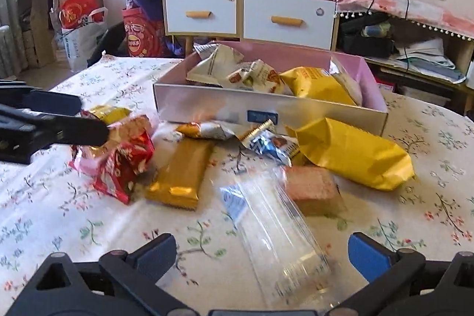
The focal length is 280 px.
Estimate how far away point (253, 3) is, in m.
0.936
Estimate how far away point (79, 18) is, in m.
1.178
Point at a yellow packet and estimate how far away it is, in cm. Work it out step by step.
Pixel: (359, 156)
Endpoints: (342, 176), (360, 129)
Span in the image = √((360 − 342)² + (176 − 129)²) = 50 px
Physical span ≈ 4.0 cm
Distance = focal length × physical span / span in the image = 280 × 4.0 / 50 = 22.4 cm
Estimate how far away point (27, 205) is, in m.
0.200
